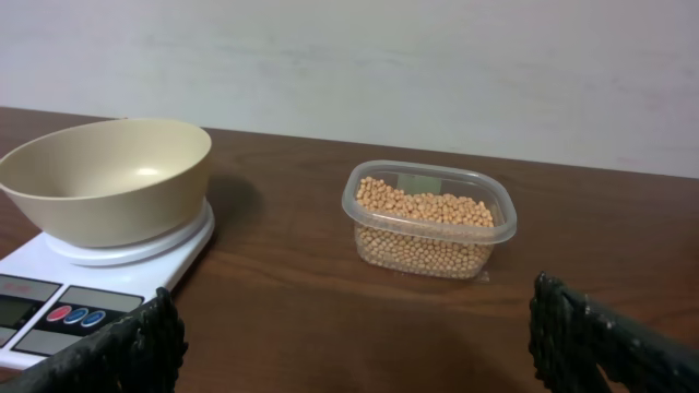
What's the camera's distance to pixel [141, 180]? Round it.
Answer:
About 39 centimeters
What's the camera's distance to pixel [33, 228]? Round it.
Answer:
About 38 centimeters
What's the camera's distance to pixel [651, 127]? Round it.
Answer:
About 55 centimeters
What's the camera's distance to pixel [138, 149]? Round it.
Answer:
About 39 centimeters
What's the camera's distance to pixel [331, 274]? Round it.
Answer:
About 34 centimeters
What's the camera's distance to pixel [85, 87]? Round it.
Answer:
About 64 centimeters
